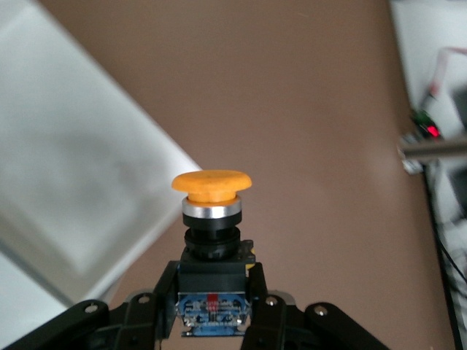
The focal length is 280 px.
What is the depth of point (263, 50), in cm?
54.9
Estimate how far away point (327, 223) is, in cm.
57.3
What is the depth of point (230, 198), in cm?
14.4
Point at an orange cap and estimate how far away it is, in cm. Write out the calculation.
Position in the image: (206, 186)
Edge pixels: (172, 186), (249, 186)
Size in pixels = 249 − 172 = 77 px
Real size ≈ 4.0 cm
Distance = focal length × real size ÷ size in pixels = 280 × 4.0 ÷ 77 = 14.5 cm
